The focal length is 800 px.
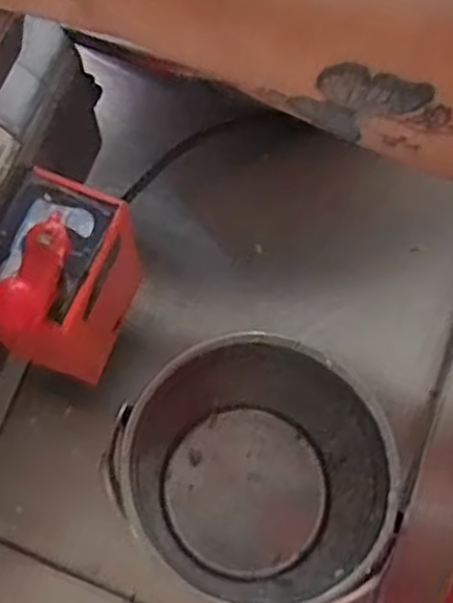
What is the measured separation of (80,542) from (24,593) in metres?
0.05

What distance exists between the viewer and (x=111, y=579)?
0.51m

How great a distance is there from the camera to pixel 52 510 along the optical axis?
53.4 centimetres

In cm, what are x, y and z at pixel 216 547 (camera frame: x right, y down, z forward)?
(-0.8, 15.5, 52.1)

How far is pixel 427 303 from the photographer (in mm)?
581

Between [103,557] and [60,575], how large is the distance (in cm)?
3.2

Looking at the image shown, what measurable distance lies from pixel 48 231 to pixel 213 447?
0.23 m

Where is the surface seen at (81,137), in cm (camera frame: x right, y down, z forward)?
(-9.6, -10.9, 52.1)

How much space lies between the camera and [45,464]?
0.54 meters

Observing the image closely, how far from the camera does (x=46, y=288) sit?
0.38 meters

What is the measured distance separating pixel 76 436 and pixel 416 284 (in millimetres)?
261

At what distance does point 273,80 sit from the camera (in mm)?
289

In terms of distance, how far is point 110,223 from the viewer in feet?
1.30

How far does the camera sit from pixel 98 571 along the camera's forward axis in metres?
0.52

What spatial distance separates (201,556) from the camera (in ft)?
1.70

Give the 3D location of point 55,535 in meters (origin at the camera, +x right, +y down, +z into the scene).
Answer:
(-0.112, 0.153, 0.528)
